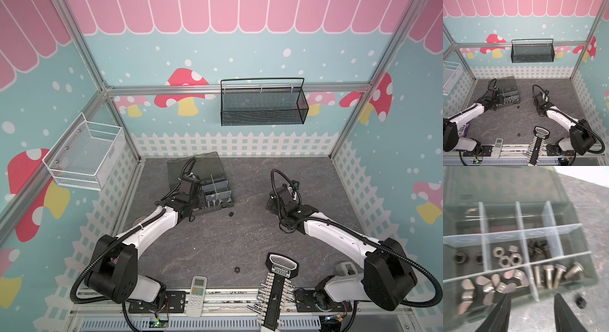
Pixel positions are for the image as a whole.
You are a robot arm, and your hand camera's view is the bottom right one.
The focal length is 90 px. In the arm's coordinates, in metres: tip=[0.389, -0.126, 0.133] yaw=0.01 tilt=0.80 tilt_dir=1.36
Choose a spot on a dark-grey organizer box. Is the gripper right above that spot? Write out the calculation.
Dark-grey organizer box: at (444, 266)
Going straight down, the gripper lands at: (518, 288)
Gap right in the image ~ -0.134 m
Gap up in the image ~ 0.038 m
Image right, in the arm's axes = (cos(yaw), sin(yaw)) = (cos(0.01), sin(0.01)) = (1.000, 0.010)
Image up, in the arm's axes = (-sin(yaw), cos(yaw)) = (-0.010, 1.000)
Move = gap right * image right + gap up * image up = -0.134 * (1.000, 0.010) + 0.038 * (-0.010, 1.000) = (-0.134, 0.037) m
Goal = tip + move = (0.389, -0.126) + (-0.134, 0.037) = (0.255, -0.089) m
Length of the move = sqrt((-0.134)**2 + 0.037**2) = 0.139 m
Lined up (within 0.02 m)? 0.139 >= 0.02, so no
